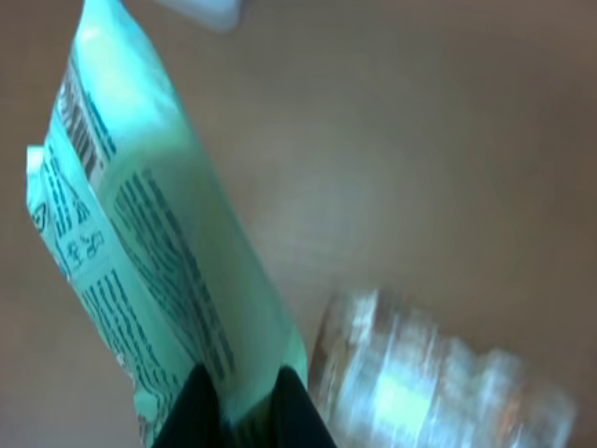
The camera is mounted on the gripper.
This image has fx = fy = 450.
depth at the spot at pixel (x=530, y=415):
31cm
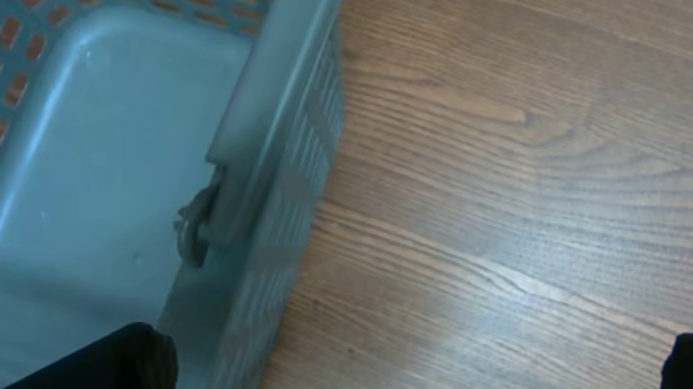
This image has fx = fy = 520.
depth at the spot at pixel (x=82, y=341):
40cm
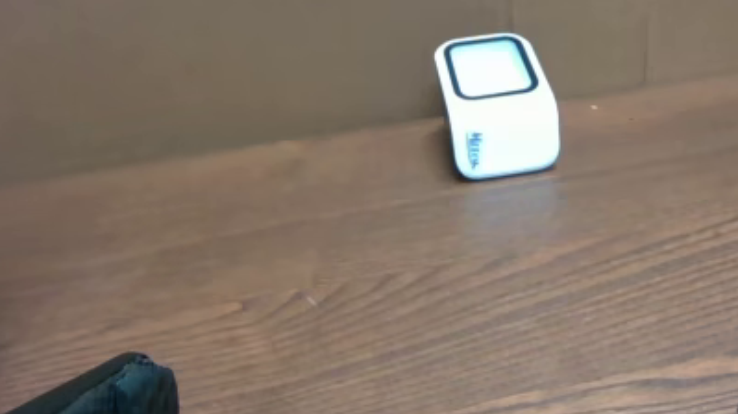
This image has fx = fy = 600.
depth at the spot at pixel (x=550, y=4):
58cm
